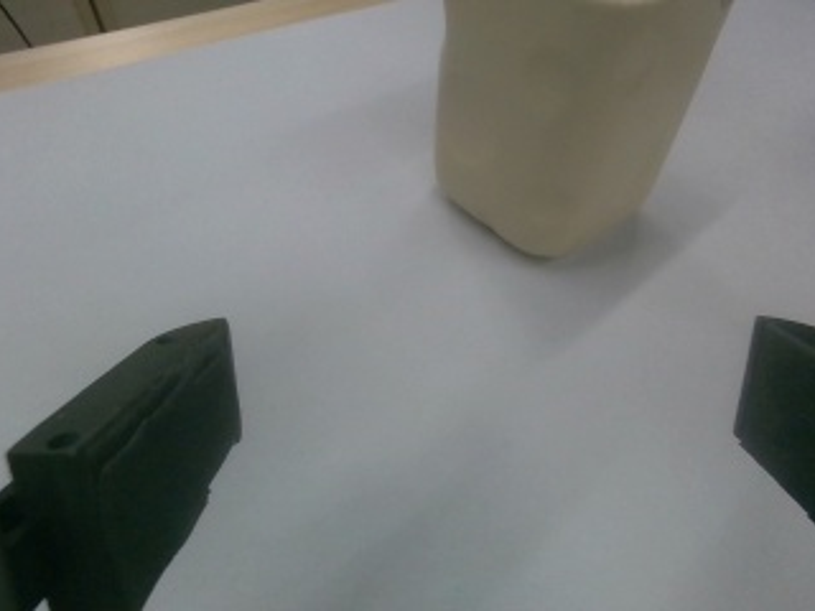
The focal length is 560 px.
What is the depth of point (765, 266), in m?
0.244
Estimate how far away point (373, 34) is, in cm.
37.1
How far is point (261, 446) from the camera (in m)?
0.173
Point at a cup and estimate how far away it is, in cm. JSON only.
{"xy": [569, 115], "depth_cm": 17.8}
